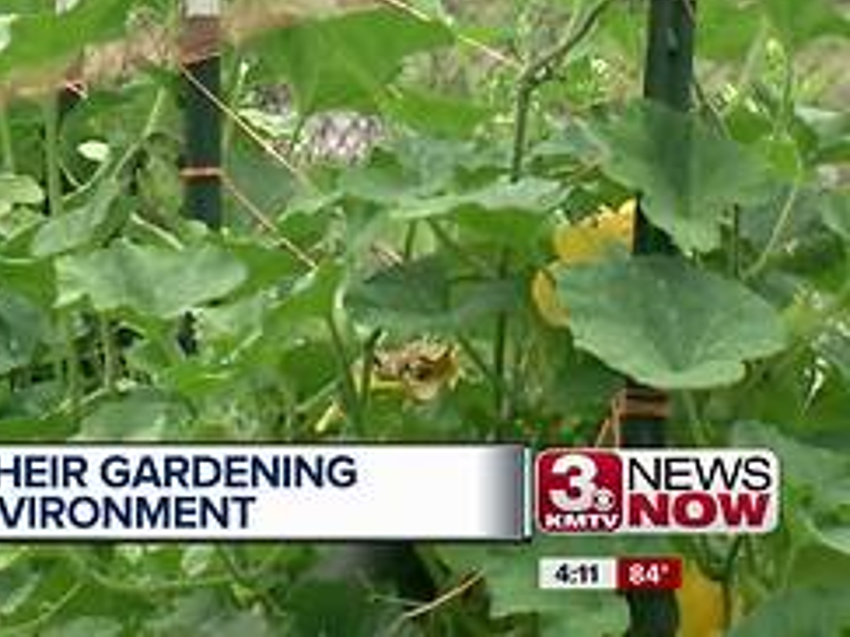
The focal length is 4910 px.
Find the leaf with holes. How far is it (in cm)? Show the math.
Pixel: (669, 320)
Endpoints: (561, 295), (781, 348)
Size in pixels = sqrt((781 - 561)^2 + (348 - 295)^2) = 226 px
Actual size: about 15.9 cm
Depth = focal length * actual size / size in pixels = 4910 * 15.9 / 226 = 345.4 cm
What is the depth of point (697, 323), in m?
3.470
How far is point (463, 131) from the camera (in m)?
3.600
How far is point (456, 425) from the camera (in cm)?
359.7
